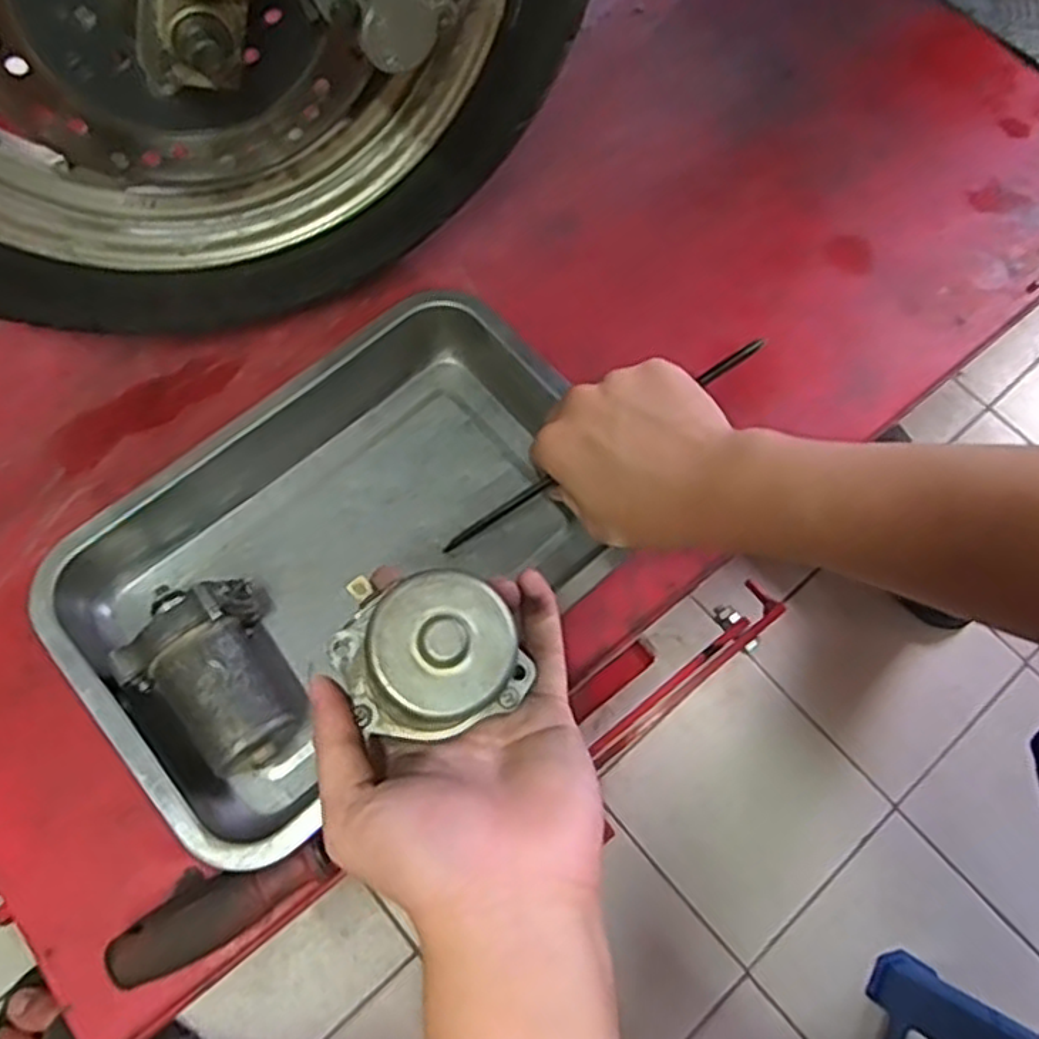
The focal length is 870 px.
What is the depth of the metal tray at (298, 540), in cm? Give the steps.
Edges: (91, 716), (565, 383)
Actual size ≈ 33.3 cm
Size in the image = √((565 - 91)² + (716 - 383)²) = 579 px
Distance = focal length × actual size / size in the image = 870 × 33.3 / 579 = 50.0 cm
